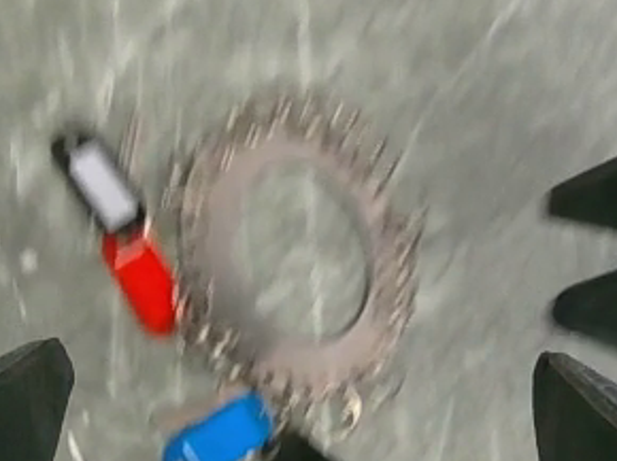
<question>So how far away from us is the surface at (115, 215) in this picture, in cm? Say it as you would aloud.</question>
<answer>Thirty-three centimetres</answer>
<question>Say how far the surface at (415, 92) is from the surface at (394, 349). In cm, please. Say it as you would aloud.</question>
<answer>Fifteen centimetres</answer>
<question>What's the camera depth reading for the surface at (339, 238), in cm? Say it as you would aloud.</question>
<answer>Forty-two centimetres</answer>
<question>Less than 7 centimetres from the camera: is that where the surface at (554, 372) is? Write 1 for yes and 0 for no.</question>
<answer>0</answer>
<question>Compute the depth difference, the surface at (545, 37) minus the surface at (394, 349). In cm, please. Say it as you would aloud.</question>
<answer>Seventeen centimetres</answer>
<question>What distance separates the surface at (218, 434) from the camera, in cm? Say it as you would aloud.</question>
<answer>Thirty-three centimetres</answer>
